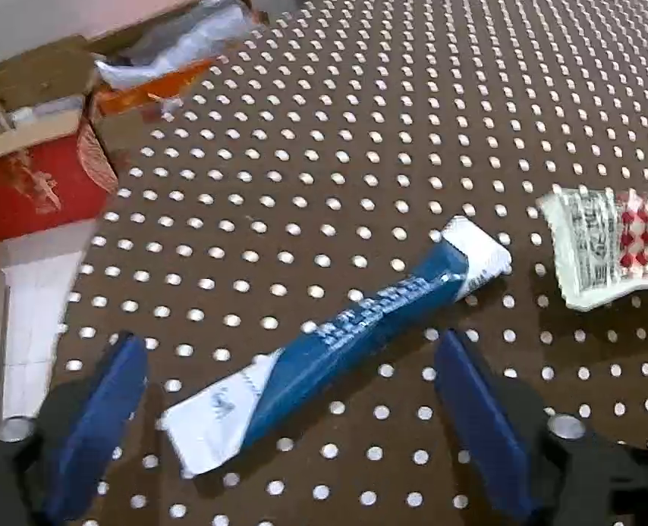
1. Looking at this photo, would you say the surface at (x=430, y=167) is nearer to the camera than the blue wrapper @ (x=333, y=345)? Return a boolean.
False
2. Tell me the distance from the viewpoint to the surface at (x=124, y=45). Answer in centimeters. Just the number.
80.2
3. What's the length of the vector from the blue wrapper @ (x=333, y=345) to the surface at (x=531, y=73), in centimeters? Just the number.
16.3
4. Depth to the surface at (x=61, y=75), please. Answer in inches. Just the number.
37.0
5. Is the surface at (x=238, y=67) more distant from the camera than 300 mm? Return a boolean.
False
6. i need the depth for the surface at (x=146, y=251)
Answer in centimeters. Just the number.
14.8
